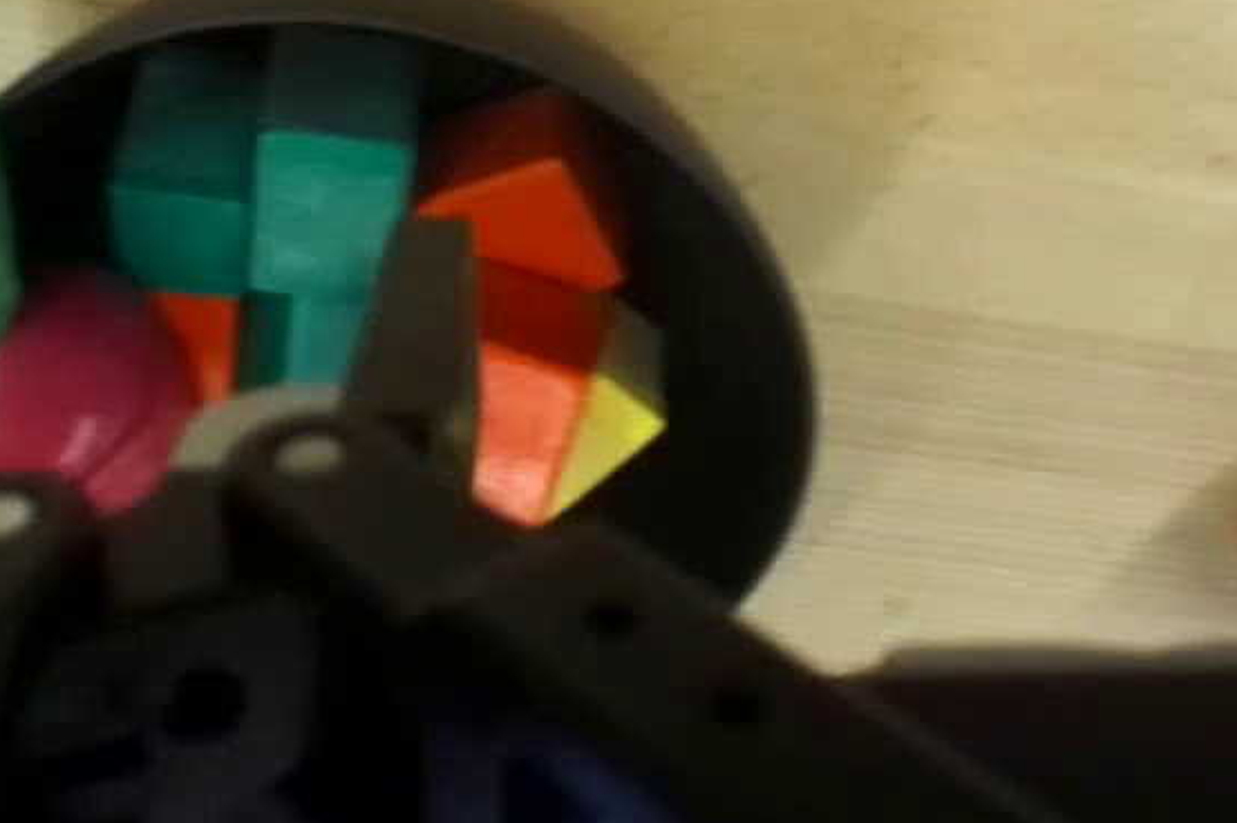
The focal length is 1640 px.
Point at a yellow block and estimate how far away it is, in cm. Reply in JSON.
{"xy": [625, 412], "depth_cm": 31.7}
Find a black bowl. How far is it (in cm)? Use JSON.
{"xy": [703, 497], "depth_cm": 31.9}
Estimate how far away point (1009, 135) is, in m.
0.34
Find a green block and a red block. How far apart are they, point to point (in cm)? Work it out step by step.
Green block: pixel (336, 144), depth ≈ 29.1 cm
Red block: pixel (515, 173), depth ≈ 30.3 cm
Difference across the image ≈ 3.1 cm
Depth difference = 30.3 - 29.1 = 1.2 cm
Distance = √(difference across the image² + depth difference²) = √(3.1² + 1.2²) = 3.3 cm
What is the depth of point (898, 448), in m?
0.39
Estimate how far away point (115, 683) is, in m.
0.11
